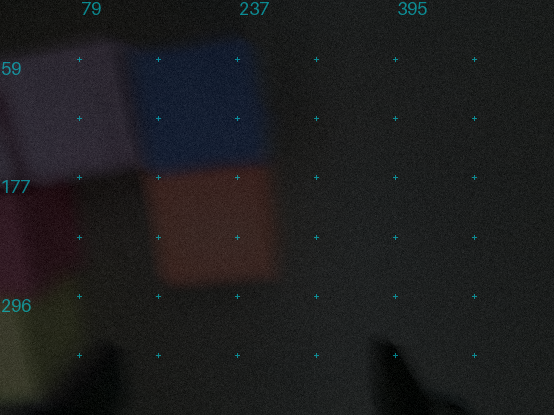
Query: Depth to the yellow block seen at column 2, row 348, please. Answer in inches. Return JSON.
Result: {"result_in": 9.4}
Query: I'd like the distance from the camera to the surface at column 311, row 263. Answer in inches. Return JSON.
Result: {"result_in": 11.3}
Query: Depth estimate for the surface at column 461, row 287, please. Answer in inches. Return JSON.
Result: {"result_in": 11.3}
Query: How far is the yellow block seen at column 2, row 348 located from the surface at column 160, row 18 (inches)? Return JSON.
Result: {"result_in": 8.3}
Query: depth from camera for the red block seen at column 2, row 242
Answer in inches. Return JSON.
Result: {"result_in": 8.9}
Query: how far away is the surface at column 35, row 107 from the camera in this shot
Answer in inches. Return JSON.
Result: {"result_in": 8.2}
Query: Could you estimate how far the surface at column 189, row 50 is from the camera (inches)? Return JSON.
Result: {"result_in": 7.9}
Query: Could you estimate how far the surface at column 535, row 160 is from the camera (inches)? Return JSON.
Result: {"result_in": 10.5}
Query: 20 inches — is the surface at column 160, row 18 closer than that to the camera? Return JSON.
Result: {"result": true}
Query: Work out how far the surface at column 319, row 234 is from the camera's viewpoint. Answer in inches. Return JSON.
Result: {"result_in": 11.1}
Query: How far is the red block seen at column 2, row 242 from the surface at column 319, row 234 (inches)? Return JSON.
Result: {"result_in": 7.2}
